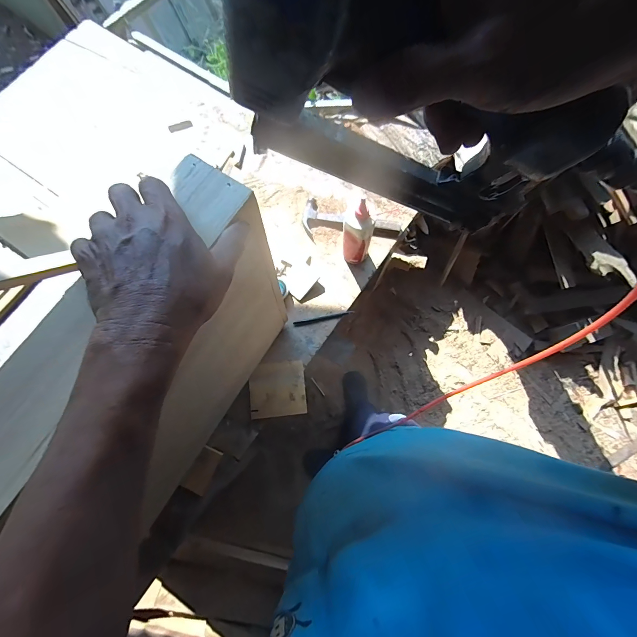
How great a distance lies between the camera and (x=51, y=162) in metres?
0.934

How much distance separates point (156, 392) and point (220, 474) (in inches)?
22.89

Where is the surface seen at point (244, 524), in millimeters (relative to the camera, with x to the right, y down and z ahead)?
(-246, 692, 1074)

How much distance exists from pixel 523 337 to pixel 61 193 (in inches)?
68.36

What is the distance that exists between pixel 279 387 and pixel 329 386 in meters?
0.507

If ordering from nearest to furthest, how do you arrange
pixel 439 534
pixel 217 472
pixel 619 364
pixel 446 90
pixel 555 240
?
1. pixel 446 90
2. pixel 439 534
3. pixel 217 472
4. pixel 555 240
5. pixel 619 364

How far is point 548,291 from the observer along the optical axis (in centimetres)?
129.6

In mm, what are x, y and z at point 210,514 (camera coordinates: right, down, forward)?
(-350, 640, 1044)

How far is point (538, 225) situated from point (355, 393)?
0.958 m

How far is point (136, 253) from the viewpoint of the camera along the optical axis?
0.684 feet

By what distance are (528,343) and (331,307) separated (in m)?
1.063

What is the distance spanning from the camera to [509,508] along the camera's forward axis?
0.741ft

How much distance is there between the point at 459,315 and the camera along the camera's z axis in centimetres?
139.3

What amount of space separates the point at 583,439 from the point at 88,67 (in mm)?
2382

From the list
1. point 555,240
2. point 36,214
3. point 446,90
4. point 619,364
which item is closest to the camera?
point 446,90

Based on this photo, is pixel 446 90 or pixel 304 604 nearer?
pixel 446 90

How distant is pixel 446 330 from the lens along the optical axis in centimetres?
140.0

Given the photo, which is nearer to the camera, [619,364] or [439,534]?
[439,534]

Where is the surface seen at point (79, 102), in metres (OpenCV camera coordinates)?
(-0.762, -0.688, 1.027)

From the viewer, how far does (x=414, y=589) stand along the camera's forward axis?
0.216m

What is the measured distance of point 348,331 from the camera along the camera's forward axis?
1.297m

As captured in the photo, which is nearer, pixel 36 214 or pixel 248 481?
pixel 36 214

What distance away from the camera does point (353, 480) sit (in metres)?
0.363
